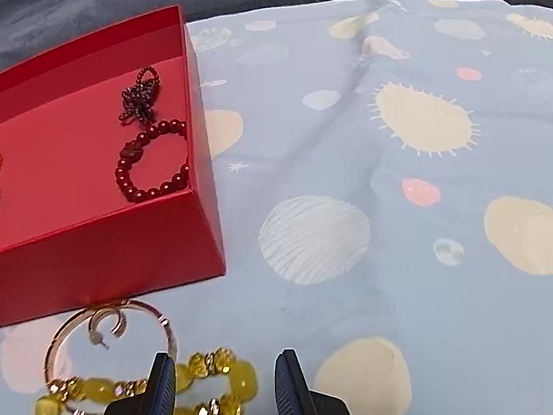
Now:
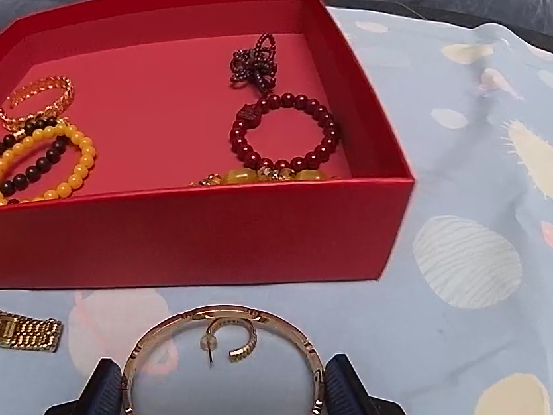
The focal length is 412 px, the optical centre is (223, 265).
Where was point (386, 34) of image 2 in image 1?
[273, 29]
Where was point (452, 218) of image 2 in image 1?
[302, 201]
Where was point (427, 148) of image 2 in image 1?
[291, 137]
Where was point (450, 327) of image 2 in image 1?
[292, 304]
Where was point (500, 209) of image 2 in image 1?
[356, 179]
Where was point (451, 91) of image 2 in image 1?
[328, 71]
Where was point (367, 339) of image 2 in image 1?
[212, 328]
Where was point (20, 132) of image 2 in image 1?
out of view
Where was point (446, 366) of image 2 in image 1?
[286, 342]
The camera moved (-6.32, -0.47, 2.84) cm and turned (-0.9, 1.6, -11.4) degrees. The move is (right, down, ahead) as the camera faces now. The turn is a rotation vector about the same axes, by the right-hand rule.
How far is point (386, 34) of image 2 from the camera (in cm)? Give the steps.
Same point in image 1: (273, 29)
Lens distortion: too large to triangulate
Depth by eye ≈ 29.2 cm
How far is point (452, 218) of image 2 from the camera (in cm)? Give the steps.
Same point in image 1: (302, 201)
Lens distortion: too large to triangulate
Depth by eye ≈ 16.0 cm
